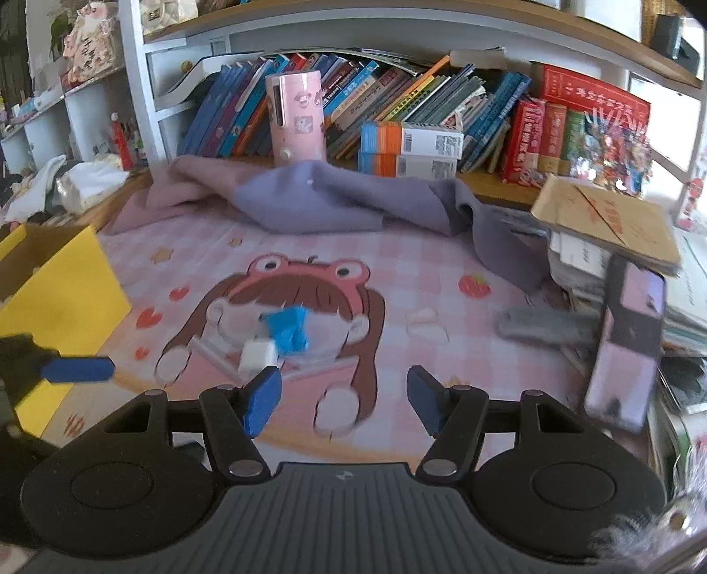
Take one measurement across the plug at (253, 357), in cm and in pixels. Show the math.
Physical size ≈ 3.5 cm
Edges: (238, 367), (275, 345)
Apparent size = √((275 - 238)² + (367 - 345)²) = 43 px
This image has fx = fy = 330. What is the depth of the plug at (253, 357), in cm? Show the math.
Distance from the camera = focal length × physical size / apparent size = 330 × 3.5 / 43 = 26.9 cm
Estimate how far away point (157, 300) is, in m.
0.344
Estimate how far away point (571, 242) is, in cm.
26.2
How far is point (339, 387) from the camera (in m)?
0.260
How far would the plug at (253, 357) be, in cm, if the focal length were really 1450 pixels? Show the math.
Distance from the camera = focal length × physical size / apparent size = 1450 × 3.5 / 43 = 118.0 cm
